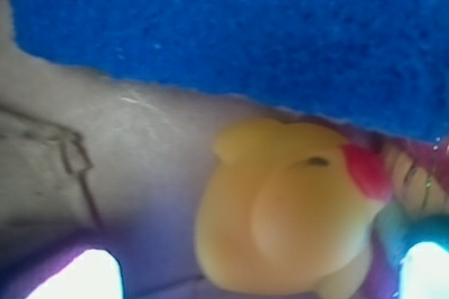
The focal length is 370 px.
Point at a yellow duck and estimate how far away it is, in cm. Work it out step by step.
Location: (293, 197)
Endpoints: (274, 293), (312, 124)
Apparent size = √((312 - 274)² + (293 - 124)²) = 173 px
Physical size ≈ 3.3 cm
Distance from the camera = focal length · physical size / apparent size = 370 · 3.3 / 173 = 7.1 cm
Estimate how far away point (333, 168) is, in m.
0.069
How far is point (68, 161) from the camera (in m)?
0.075
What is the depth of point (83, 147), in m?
0.075
